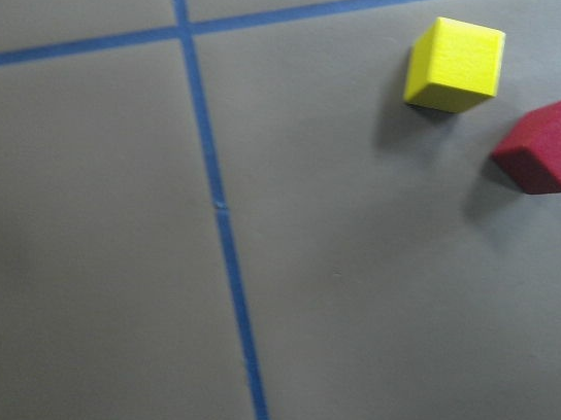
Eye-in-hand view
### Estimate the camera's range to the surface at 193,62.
36 cm.

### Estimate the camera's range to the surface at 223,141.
36 cm.

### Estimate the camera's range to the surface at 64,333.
35 cm.

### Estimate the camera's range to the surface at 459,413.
37 cm.

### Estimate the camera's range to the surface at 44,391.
34 cm.

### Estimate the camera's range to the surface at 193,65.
36 cm.

